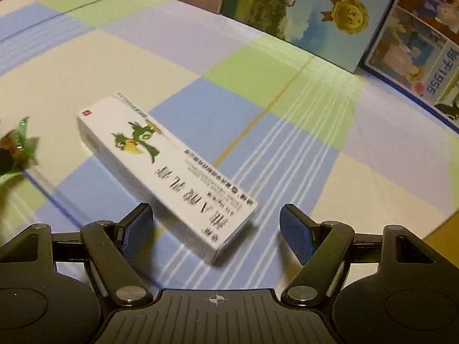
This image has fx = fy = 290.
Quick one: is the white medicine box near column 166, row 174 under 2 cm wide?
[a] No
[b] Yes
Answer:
a
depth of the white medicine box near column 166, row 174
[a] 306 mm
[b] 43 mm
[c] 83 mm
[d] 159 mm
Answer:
d
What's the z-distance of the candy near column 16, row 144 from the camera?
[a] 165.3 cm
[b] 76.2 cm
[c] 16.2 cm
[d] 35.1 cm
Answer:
c
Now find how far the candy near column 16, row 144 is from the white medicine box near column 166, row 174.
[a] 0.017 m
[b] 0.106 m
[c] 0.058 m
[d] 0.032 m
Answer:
b
